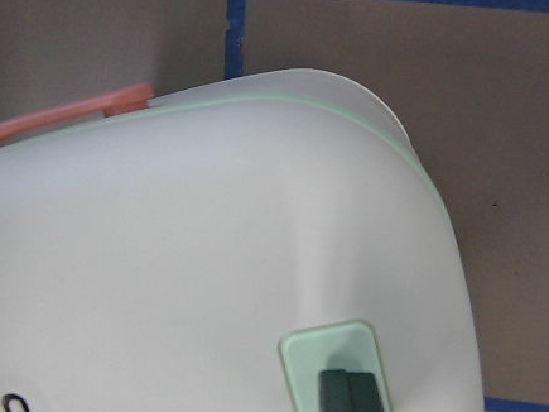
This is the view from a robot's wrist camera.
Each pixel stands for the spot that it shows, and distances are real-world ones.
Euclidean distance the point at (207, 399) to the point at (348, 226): 0.063 m.
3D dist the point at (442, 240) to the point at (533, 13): 0.184 m.
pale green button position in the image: (314, 358)
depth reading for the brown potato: Brown potato not visible.
